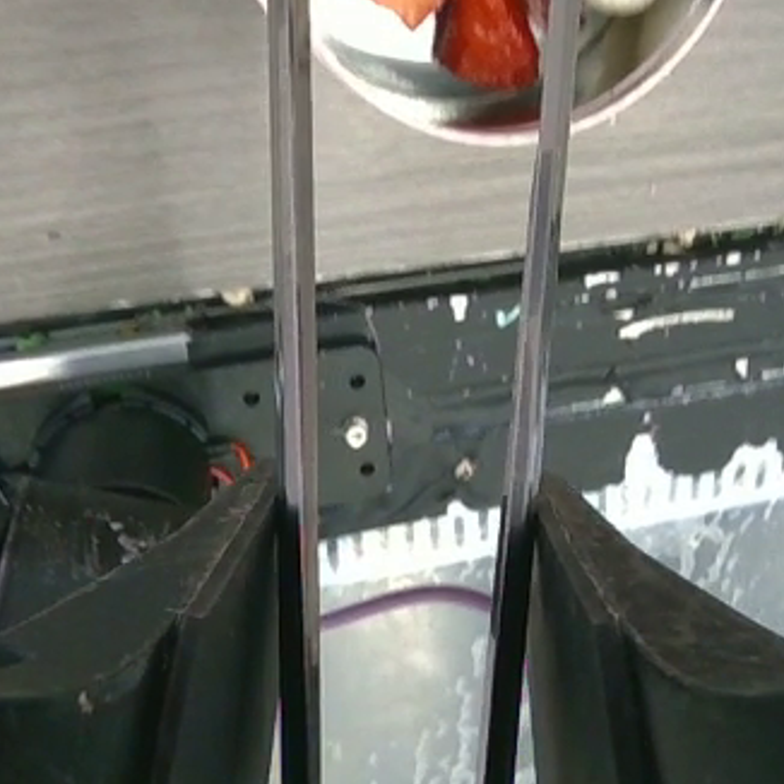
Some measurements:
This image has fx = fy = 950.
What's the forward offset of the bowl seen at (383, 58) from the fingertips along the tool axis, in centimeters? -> Along the tool axis, the bowl seen at (383, 58) sits beyond the tool tip by 19.2 cm.
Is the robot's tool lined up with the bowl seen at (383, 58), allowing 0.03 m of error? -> No.
